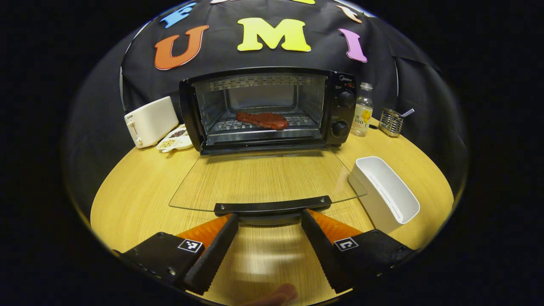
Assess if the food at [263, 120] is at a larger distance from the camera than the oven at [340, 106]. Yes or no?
yes
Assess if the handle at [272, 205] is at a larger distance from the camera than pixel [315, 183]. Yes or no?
no
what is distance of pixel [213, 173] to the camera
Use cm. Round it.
It's about 24 centimetres away.
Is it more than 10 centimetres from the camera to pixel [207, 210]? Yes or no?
yes
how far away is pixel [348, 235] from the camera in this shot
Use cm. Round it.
Close to 8 centimetres.
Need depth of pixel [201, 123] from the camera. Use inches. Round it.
About 9 inches from the camera.
